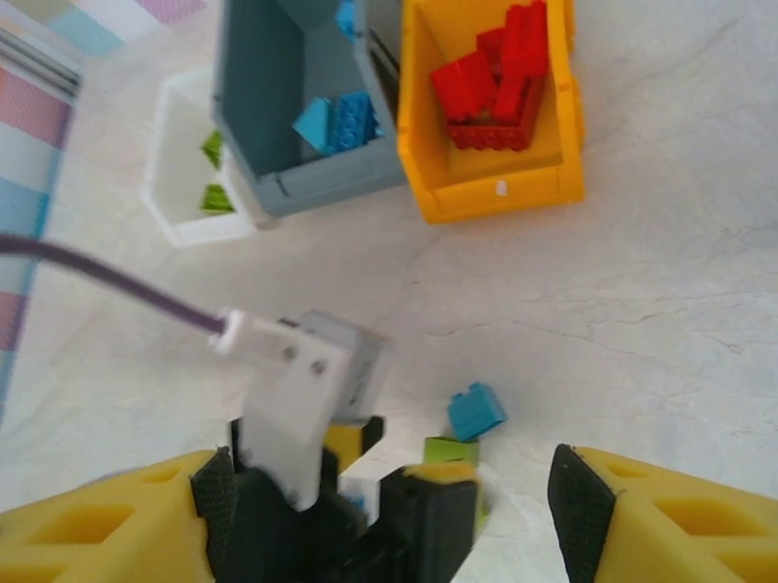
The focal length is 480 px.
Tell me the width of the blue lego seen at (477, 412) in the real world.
1.4 inches
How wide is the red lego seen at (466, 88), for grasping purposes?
1.7 inches
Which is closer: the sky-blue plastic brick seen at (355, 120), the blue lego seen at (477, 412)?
The blue lego
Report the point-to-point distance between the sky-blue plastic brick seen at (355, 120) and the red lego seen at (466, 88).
4.8 inches
